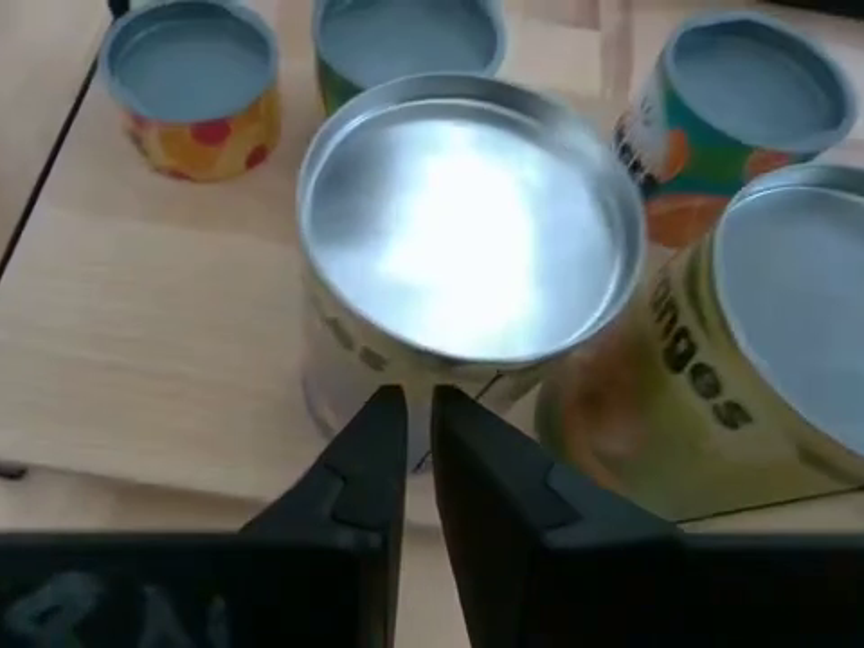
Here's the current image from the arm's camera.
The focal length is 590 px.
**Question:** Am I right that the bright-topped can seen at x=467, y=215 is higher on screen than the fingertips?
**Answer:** yes

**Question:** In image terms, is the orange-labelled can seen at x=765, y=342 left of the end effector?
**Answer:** no

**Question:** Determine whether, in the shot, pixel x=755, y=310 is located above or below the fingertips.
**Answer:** above

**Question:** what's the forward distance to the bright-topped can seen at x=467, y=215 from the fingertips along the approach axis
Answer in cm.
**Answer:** 1.9

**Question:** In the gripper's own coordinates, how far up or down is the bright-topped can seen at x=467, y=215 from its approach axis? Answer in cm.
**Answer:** up 3.5

